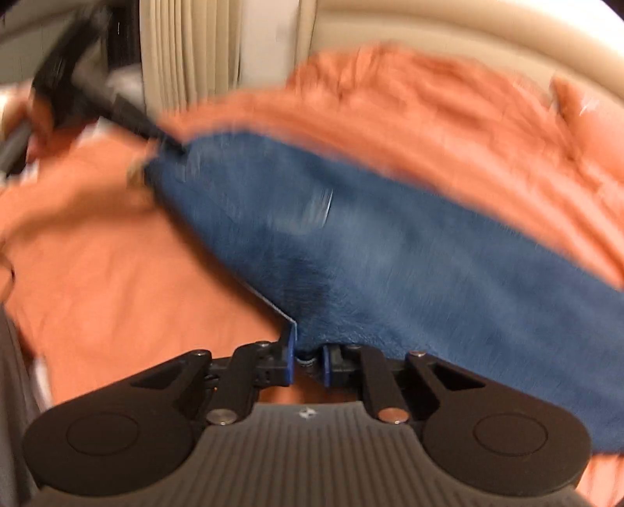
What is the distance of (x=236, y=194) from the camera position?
25.4cm

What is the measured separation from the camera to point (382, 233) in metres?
0.257

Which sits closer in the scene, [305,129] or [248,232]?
[248,232]

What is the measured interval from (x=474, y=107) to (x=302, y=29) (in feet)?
3.045

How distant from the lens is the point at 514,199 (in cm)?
34.2

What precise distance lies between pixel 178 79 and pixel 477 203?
142.1 cm

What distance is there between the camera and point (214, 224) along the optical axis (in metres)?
0.237

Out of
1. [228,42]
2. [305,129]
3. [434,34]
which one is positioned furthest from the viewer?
[228,42]

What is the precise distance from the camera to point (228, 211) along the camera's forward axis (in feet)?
0.784

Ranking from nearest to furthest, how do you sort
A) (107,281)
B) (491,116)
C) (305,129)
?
(107,281) → (305,129) → (491,116)

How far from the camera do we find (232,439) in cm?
4.8

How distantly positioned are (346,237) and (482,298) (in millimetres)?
127

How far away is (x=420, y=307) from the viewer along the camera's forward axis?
7.86 inches

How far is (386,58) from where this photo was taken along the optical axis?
742 millimetres

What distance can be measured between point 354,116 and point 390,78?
0.954 ft

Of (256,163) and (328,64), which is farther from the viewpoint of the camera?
(328,64)

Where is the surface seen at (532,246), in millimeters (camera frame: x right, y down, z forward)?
(261, -18, 261)

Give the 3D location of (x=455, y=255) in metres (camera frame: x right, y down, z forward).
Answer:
(0.139, -0.006, 0.247)

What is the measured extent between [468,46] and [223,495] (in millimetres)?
1300

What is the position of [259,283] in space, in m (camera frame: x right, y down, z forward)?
(-0.032, 0.015, 0.194)

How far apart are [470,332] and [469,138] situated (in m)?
0.562

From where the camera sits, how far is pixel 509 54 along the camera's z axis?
2.251 feet

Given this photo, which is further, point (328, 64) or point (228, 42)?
point (228, 42)
